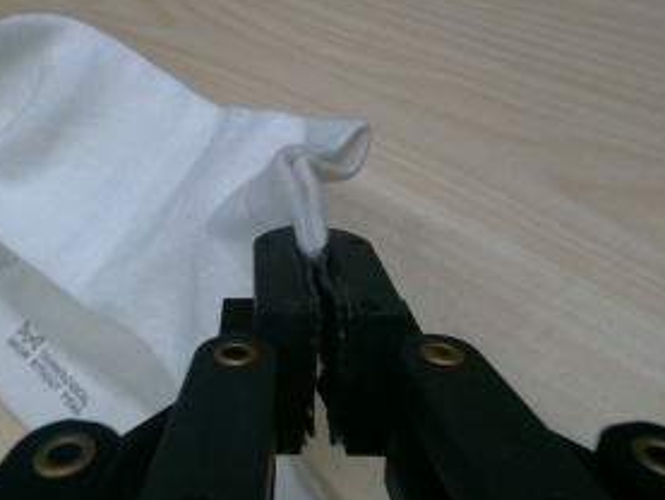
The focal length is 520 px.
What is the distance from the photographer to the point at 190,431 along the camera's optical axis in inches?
2.20

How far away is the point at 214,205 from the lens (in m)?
0.14

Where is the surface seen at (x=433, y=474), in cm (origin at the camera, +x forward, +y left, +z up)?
(6.5, -1.2, -2.7)

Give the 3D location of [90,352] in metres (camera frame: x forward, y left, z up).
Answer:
(0.179, 0.087, -0.037)

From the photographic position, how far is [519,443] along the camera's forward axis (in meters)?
0.06

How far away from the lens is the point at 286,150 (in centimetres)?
11.1

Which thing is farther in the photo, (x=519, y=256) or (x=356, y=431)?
(x=519, y=256)

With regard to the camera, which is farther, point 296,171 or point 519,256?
point 519,256

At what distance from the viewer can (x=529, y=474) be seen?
5.4 cm

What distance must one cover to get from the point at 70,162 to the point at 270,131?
78 mm

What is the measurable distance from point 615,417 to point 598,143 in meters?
0.10

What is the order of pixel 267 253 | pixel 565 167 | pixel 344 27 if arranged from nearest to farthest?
1. pixel 267 253
2. pixel 565 167
3. pixel 344 27

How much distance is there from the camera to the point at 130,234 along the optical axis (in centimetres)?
15.9

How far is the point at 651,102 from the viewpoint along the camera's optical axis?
0.22m

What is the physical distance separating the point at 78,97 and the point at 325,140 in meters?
0.10

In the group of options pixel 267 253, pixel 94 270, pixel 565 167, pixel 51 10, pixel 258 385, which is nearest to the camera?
pixel 258 385

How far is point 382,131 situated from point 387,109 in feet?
0.04

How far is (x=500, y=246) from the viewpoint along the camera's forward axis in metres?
0.20

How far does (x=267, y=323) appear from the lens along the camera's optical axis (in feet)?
0.25

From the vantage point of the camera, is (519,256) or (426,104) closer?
(519,256)

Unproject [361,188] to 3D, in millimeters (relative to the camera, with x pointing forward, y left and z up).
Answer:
(209, -11, 24)

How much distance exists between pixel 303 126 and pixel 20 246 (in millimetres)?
105

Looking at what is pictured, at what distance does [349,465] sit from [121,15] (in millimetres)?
257
